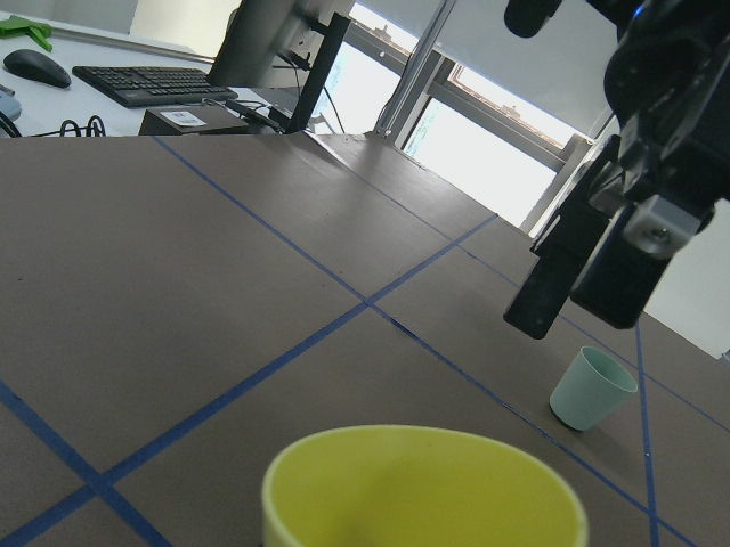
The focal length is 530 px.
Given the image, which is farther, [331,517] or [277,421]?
[277,421]

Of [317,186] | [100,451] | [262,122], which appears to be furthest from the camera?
[262,122]

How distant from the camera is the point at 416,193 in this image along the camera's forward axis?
1.151m

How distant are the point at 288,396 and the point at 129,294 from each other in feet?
0.553

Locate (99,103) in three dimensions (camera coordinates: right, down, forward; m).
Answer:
(-0.493, -0.322, 0.983)

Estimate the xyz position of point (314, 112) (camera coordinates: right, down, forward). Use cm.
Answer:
(-11.5, -37.3, 120.6)

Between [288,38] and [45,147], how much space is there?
61.6 centimetres

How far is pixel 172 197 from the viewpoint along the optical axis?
25.41 inches

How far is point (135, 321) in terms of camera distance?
17.73 inches

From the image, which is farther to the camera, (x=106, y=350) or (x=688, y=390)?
(x=688, y=390)

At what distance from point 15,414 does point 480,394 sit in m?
0.457

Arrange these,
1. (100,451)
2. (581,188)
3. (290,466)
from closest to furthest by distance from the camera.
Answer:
(290,466) → (581,188) → (100,451)

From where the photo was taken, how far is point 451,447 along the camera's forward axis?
0.545 ft

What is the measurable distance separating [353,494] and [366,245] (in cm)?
66.0

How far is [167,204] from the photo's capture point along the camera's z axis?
0.628m

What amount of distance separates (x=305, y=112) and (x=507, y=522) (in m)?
1.135

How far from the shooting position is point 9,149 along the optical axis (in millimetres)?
564

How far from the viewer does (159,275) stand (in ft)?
1.692

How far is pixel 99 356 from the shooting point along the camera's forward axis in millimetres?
404

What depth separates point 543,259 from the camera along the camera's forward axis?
291 millimetres

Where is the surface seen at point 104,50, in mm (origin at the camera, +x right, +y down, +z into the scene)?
(-597, -517, 1210)

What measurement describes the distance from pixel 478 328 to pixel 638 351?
0.436m

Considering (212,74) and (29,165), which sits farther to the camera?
(212,74)
